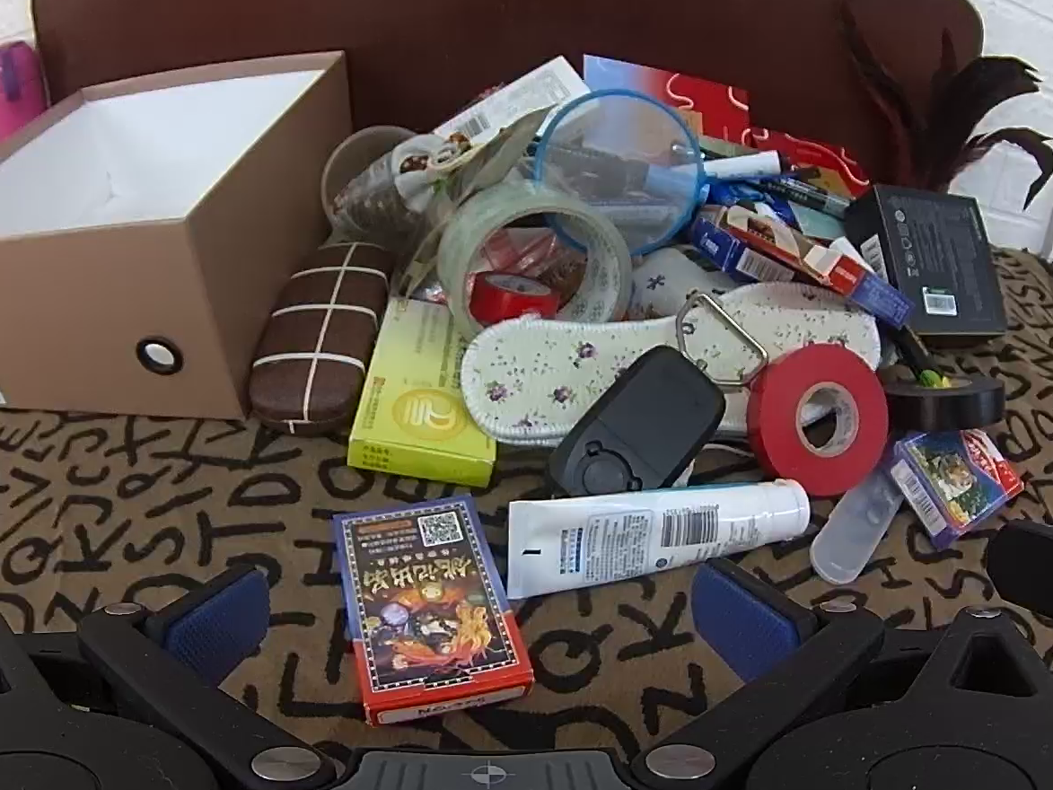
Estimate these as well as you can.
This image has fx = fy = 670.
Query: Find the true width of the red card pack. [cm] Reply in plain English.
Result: A gripper closing on the red card pack needs an opening of about 5.9 cm.
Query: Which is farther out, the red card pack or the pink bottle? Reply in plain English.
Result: Checking the red card pack against the pink bottle, the farther from the camera turns out to be the pink bottle.
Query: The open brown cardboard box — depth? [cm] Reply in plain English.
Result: The camera is separated from the open brown cardboard box by 28.3 cm.
